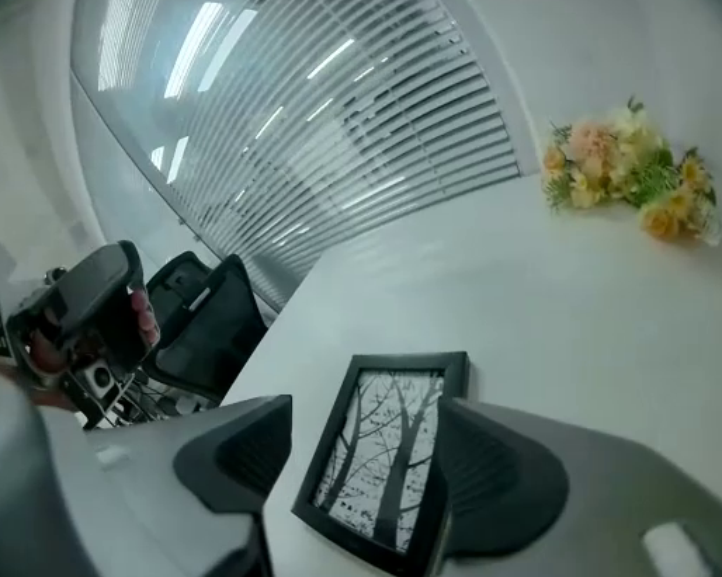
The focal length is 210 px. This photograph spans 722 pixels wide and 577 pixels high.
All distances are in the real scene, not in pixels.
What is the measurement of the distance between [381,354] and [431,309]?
72mm

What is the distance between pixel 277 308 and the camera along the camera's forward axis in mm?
1062

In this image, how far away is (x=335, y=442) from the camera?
0.161 m

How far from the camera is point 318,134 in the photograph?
1.300 ft

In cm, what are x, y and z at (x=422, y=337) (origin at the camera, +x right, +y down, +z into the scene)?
(6.0, 4.9, 20.1)

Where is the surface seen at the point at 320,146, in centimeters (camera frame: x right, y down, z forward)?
(-8.9, -31.5, 41.6)

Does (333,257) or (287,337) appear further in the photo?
(333,257)

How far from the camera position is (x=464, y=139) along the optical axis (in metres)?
0.317

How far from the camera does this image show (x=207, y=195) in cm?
63.3

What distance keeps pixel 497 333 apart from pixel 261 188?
2.121 ft

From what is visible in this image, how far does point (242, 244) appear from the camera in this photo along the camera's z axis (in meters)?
0.777

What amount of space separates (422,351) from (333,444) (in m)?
0.116

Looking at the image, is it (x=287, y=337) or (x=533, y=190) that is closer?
(x=533, y=190)

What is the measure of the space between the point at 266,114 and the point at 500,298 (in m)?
0.577

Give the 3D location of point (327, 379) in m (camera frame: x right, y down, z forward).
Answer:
(-0.038, 0.106, 0.232)

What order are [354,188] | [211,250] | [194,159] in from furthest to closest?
[211,250]
[194,159]
[354,188]

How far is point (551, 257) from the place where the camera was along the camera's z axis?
16.6 cm

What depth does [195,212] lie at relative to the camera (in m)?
0.722

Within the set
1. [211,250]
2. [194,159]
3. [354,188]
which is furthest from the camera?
[211,250]

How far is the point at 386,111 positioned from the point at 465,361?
428 mm

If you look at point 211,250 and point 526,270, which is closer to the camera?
point 526,270

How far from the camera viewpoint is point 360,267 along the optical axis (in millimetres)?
397

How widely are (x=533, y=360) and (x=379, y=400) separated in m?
0.128
